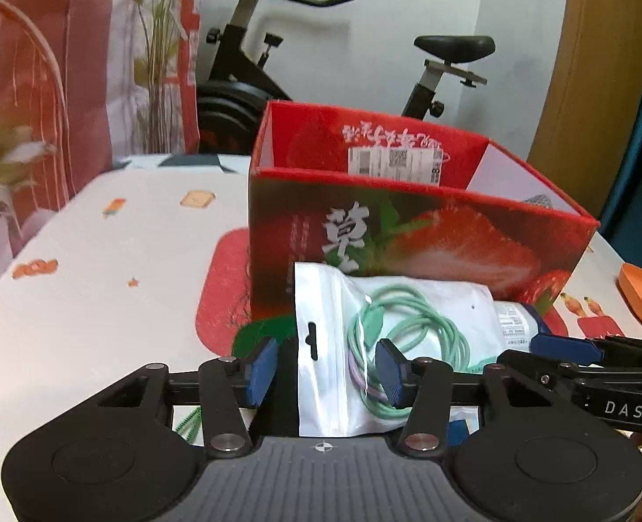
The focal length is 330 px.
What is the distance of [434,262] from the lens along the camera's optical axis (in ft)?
0.752

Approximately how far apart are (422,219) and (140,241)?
0.285 m

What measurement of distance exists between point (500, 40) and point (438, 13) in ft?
0.901

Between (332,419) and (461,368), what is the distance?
9.2cm

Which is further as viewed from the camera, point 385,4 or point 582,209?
point 385,4

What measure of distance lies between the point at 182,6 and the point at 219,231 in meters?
0.595

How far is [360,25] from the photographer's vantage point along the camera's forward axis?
0.960m

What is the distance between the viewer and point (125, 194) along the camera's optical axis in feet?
1.303

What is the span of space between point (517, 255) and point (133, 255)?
0.358 metres

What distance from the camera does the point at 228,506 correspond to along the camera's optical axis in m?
0.040

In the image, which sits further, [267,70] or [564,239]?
[267,70]

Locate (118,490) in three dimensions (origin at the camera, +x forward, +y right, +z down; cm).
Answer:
(3.7, -3.4, 3.9)

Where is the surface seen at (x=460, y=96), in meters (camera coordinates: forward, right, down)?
(1.106, 0.551, -0.654)

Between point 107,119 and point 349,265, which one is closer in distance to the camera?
point 349,265

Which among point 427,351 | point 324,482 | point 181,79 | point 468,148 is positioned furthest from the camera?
point 181,79

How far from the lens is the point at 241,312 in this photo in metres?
0.265

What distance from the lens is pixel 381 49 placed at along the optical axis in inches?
39.79

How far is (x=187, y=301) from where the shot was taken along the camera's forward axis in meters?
0.264

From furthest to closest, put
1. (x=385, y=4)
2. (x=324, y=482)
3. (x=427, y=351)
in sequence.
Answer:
(x=385, y=4)
(x=427, y=351)
(x=324, y=482)

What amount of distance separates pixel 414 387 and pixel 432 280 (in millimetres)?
152

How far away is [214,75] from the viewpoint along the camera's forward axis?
81.9 centimetres

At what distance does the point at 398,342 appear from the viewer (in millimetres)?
197

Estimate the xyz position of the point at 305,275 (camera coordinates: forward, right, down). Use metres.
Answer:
(0.207, -0.009, 0.009)
